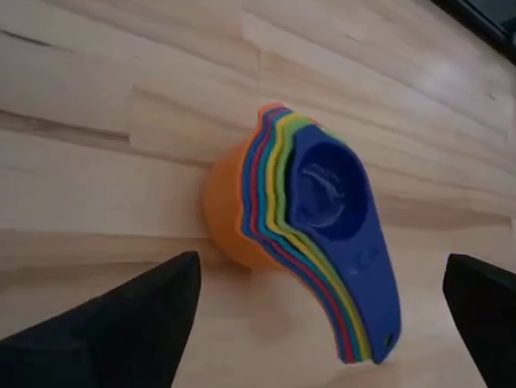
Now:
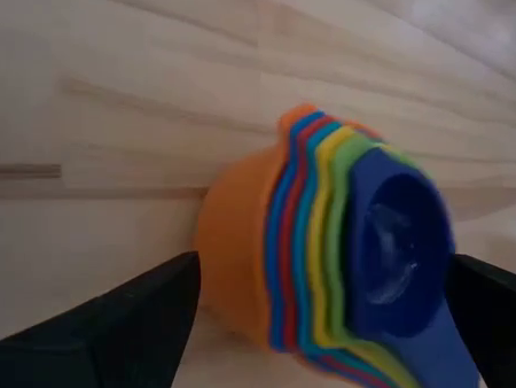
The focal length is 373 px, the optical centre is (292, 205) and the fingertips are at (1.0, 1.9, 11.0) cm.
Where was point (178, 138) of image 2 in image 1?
[200, 129]
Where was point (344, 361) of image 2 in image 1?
[286, 247]
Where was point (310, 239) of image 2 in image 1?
[267, 170]
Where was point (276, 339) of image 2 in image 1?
[246, 229]
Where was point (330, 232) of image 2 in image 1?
[279, 167]
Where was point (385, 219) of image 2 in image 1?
[326, 175]
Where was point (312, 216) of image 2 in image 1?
[270, 158]
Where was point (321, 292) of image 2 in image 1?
[272, 200]
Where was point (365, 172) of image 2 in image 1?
[303, 136]
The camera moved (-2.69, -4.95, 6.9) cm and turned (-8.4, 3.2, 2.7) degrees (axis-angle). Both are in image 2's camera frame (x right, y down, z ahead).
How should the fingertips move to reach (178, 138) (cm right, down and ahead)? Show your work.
Match in image 1: (200, 129)
Lens distortion: small
Corrected for the turn = (200, 129) rotated by (8.4, -3.2, -2.7) degrees = (168, 73)
Shift in y = 73 - 138 = -65 px
Pixels from centre = 73 - 205 = -132 px
Depth = (focal length * move down - pixels from centre * move ahead) / shift = (373 * (-4.95) - (-132) * 6.9) / (-65) = (-1846.35 - (-910.8)) / (-65) = -935.55 / (-65) = 14.4 cm
Right of the camera = (x - centre x) * depth / focal length = (178 - 292) * 14.4 / 373 = -4.4 cm
Down from the camera = (y - centre y) * depth / focal length = (138 - 205) * 14.4 / 373 = -2.6 cm
Offset = (right, down, depth) - fingertips = (-4.4, -2.6, 14.4) - (1.0, 1.9, 11.0) = (-5.4, -4.5, 3.4) cm
Would closing now pinch that exact spot? no
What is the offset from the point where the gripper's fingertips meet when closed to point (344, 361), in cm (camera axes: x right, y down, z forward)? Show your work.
Match in image 1: (286, 247)
Lens distortion: small
Corrected for the turn = (286, 247) rotated by (8.4, -3.2, -2.7) degrees = (266, 193)
Shift in y = 193 - 361 = -168 px
Pixels from centre = 193 - 205 = -12 px
Depth = (focal length * move down - pixels from centre * move ahead) / shift = (373 * (-4.95) - (-12) * 6.9) / (-168) = (-1846.35 - (-82.8)) / (-168) = -1763.55 / (-168) = 10.5 cm
Right of the camera = (x - centre x) * depth / focal length = (344 - 292) * 10.5 / 373 = 1.5 cm
Down from the camera = (y - centre y) * depth / focal length = (361 - 205) * 10.5 / 373 = 4.4 cm
Offset = (right, down, depth) - fingertips = (1.5, 4.4, 10.5) - (1.0, 1.9, 11.0) = (0.5, 2.5, -0.5) cm
Would closing now pinch that exact spot? no
